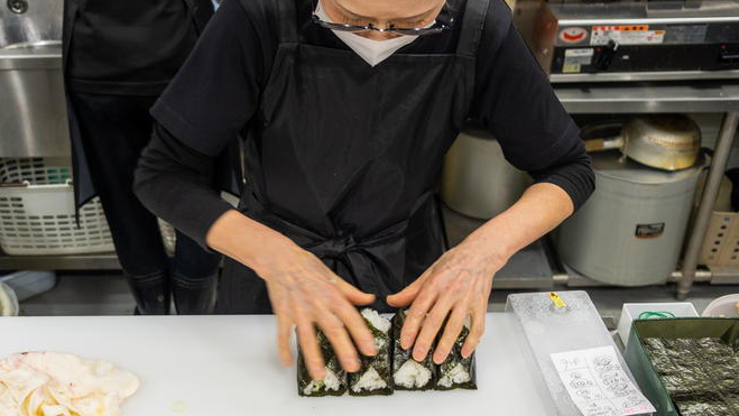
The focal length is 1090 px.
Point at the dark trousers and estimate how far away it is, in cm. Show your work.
Pixel: (116, 188)
Endpoints: (93, 94), (165, 274)
Apparent size = sqrt((165 - 93)**2 + (274 - 94)**2) = 194 px
Physical size ~ 37.7 cm
Depth = focal length * physical size / apparent size = 1090 * 37.7 / 194 = 211.8 cm
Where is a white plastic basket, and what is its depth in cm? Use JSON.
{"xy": [42, 209], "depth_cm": 230.0}
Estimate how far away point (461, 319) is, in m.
1.260
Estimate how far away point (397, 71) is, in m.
1.384
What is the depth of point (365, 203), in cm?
146.8
